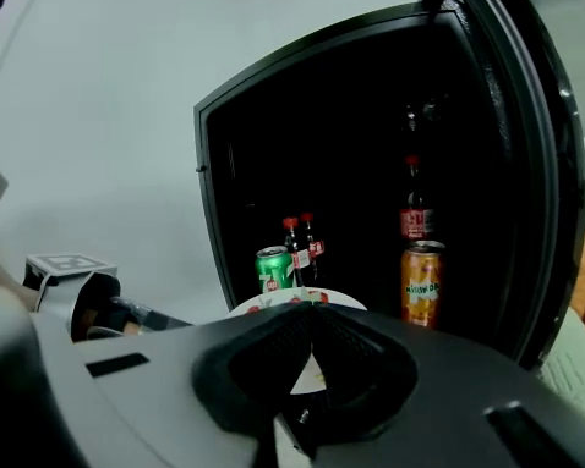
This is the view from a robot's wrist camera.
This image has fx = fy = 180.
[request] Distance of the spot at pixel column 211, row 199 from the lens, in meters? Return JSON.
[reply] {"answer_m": 0.260}
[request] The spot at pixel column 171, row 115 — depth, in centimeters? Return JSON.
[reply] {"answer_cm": 47.0}
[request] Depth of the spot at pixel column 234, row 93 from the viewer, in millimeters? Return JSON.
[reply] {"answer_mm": 192}
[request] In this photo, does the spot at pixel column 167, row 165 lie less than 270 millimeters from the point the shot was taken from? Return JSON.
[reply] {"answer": false}
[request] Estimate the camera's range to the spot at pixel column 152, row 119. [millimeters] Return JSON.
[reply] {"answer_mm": 431}
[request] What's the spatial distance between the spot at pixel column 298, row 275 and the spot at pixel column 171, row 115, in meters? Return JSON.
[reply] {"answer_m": 0.607}
